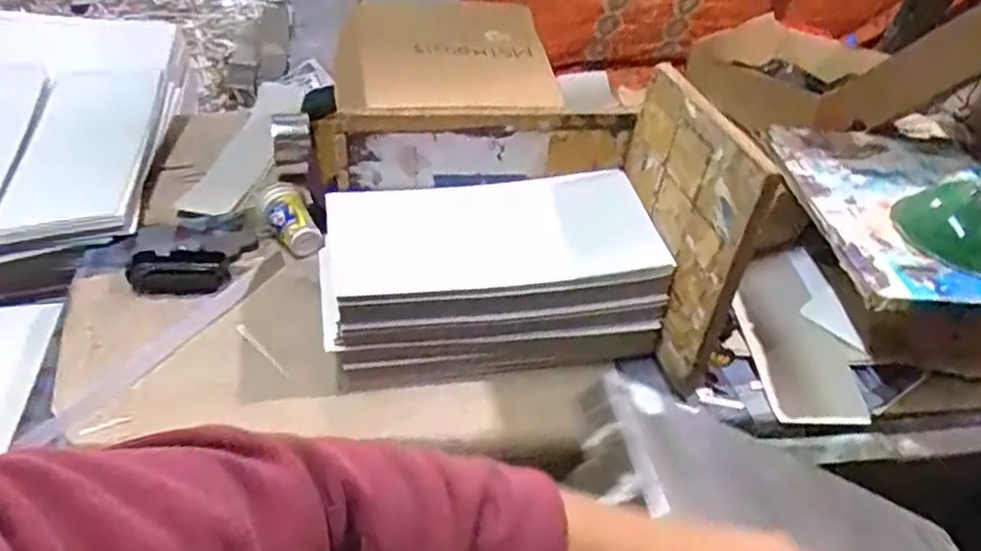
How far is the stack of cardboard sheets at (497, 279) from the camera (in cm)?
85.5
